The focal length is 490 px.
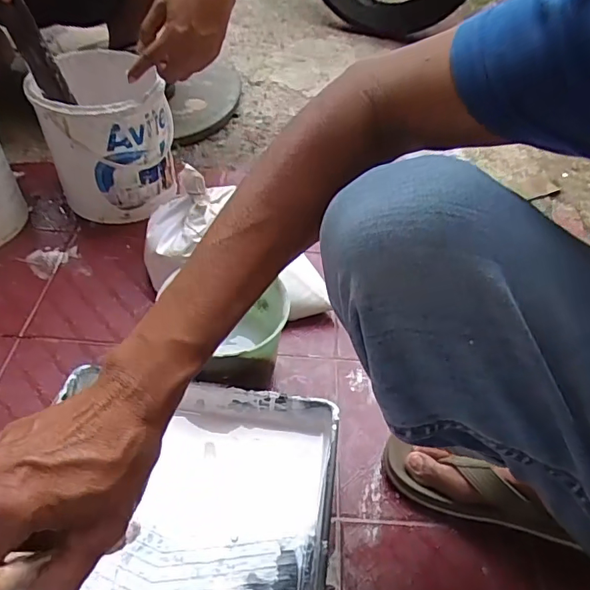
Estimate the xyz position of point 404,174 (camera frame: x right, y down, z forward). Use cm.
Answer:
(5.2, -5.7, 23.2)

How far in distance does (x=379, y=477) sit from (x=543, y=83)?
42.7 centimetres

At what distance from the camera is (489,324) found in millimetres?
221

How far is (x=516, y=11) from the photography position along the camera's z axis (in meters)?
0.236

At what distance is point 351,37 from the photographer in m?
1.436

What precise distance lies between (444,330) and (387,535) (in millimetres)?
349

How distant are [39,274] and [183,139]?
43.0 centimetres

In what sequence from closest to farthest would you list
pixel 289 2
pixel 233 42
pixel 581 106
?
pixel 581 106
pixel 233 42
pixel 289 2

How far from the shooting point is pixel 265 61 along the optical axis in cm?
131.1

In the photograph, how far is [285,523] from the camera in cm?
44.6

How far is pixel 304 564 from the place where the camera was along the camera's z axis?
416 millimetres

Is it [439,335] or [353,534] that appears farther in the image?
[353,534]

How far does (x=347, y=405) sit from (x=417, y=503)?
13.7 cm

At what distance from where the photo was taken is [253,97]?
117.3cm

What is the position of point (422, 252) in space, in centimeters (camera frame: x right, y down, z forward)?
(5.6, -1.9, 21.4)

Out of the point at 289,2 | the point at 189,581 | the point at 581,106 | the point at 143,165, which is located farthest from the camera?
the point at 289,2

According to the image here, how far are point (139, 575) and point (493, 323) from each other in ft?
1.188

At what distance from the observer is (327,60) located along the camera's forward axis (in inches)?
53.46

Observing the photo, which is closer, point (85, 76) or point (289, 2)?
point (85, 76)

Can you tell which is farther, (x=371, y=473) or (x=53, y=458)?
(x=371, y=473)

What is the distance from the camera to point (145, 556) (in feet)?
1.369

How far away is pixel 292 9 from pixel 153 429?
1626 mm

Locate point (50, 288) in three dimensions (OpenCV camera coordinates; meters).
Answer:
(-0.338, -0.009, 0.689)
